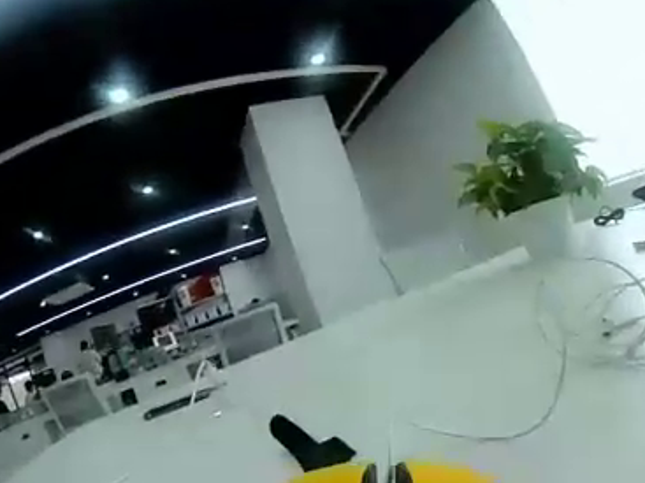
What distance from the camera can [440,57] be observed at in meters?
2.59

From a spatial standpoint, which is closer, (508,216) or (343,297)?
(508,216)

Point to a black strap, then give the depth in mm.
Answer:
(308,446), 229 mm

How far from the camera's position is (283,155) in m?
2.85

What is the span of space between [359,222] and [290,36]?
1.55 meters

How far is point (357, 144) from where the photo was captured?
393.4cm

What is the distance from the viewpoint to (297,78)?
296.9 cm

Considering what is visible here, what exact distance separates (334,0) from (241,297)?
3.84 meters

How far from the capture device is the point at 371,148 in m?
3.70

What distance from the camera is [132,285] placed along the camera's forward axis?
190.87 inches

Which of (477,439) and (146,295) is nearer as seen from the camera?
(477,439)

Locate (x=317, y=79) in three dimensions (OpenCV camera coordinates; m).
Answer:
(-0.083, -1.412, 3.045)

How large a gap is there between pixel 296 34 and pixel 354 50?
54.9cm

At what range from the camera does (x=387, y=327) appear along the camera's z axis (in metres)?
0.64

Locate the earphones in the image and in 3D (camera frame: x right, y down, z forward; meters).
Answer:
(610, 327), at (0.222, 0.061, 0.220)

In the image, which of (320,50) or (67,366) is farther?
(67,366)

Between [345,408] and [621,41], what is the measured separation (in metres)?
2.23

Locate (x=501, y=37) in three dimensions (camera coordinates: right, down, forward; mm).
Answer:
(1127, -1425, 2031)

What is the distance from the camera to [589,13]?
1398 millimetres
